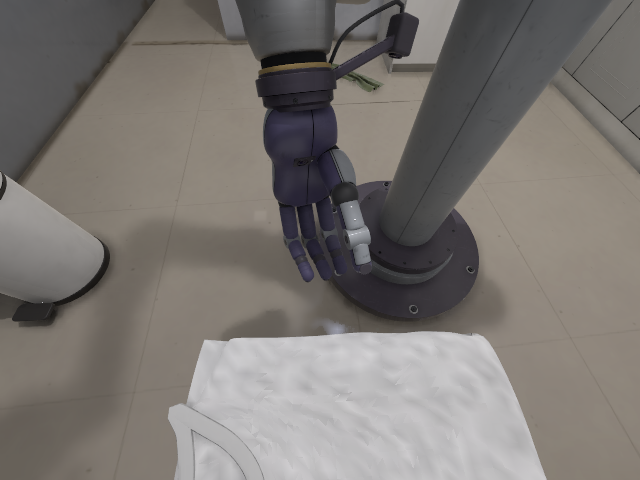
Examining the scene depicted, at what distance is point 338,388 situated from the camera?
0.258 meters

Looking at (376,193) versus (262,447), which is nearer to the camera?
(262,447)

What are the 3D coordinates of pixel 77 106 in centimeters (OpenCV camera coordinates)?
(-124.2, -68.4, 128.8)

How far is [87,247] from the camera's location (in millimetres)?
768

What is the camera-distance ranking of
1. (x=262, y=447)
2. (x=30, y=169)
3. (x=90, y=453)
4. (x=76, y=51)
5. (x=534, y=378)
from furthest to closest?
(x=76, y=51) → (x=30, y=169) → (x=534, y=378) → (x=90, y=453) → (x=262, y=447)

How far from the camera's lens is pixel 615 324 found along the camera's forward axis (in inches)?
30.48

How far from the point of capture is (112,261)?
2.786 feet

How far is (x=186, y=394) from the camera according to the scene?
659mm

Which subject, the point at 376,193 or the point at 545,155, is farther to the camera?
the point at 545,155

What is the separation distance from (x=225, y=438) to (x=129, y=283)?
2.557 ft

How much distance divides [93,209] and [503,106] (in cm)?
128.0

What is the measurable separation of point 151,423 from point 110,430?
96 mm

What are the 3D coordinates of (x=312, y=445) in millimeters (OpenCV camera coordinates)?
(-7, 192, 235)

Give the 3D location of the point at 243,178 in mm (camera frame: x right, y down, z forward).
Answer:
(-321, -258, 1055)

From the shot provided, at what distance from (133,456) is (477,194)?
4.482ft

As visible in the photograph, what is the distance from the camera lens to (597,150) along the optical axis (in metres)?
1.192

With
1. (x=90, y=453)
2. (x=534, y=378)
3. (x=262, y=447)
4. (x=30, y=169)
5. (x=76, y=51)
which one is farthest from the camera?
(x=76, y=51)

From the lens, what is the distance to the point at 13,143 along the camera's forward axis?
39.89 inches

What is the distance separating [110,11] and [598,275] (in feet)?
9.199

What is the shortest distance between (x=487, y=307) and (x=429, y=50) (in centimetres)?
141.5

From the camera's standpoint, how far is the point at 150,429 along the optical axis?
24.41 inches

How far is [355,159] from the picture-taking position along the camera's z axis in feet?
3.700
